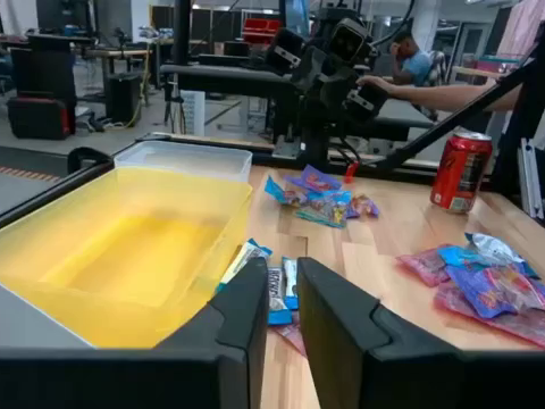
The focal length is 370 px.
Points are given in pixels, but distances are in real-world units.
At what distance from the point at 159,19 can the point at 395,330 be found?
615.2cm

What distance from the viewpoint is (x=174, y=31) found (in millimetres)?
1058

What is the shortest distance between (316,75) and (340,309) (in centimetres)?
47.5

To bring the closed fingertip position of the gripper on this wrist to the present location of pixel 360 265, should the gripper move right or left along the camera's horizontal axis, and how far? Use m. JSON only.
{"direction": "right", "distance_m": 0.099}

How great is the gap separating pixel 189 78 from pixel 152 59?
5.163m

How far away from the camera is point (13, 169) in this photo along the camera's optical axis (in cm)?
292.7

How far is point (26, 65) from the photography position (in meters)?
3.684

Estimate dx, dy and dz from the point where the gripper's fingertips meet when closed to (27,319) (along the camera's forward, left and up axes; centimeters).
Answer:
(11.2, 15.9, -5.3)

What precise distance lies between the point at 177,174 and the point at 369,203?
31.0 cm

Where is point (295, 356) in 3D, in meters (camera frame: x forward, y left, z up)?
(0.298, -0.018, -0.123)

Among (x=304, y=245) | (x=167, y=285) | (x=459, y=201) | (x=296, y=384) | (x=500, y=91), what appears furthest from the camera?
(x=500, y=91)

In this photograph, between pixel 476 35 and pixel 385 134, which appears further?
pixel 476 35

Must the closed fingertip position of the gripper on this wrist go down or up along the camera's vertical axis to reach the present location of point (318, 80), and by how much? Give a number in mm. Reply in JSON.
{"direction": "up", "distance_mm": 188}

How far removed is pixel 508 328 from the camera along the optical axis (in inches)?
13.80

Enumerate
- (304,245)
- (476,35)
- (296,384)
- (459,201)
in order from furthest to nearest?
1. (476,35)
2. (459,201)
3. (304,245)
4. (296,384)

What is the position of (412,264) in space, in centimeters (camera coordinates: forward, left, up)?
(44.5, -16.5, -7.1)

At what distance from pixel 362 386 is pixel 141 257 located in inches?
15.01

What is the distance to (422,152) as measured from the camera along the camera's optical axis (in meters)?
0.814

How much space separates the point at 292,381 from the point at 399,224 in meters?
0.340

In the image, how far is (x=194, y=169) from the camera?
62.9cm

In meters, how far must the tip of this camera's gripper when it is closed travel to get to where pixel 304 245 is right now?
0.360

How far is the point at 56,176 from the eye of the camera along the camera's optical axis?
2.848 meters

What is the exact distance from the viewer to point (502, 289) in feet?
1.259

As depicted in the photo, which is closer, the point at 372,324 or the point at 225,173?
the point at 372,324

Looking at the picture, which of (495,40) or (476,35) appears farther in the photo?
(476,35)

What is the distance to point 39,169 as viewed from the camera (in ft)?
9.748

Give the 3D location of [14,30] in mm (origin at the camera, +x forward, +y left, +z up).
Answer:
(4008, 2958, 1998)
